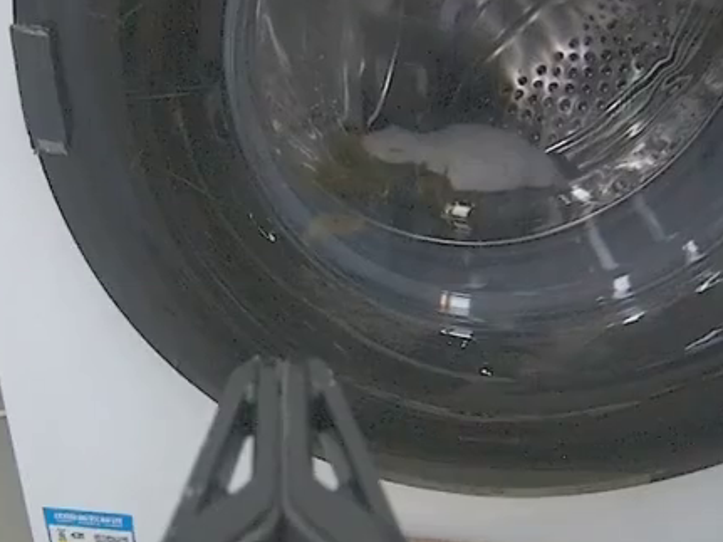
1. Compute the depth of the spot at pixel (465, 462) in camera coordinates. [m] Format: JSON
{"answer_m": 0.492}
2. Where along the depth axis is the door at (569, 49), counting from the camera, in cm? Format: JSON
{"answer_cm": 46.4}
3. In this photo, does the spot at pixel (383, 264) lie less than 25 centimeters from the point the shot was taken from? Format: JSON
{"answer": false}
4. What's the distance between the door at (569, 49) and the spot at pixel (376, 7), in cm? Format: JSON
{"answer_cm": 10.5}
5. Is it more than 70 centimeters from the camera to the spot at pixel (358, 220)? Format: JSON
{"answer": false}
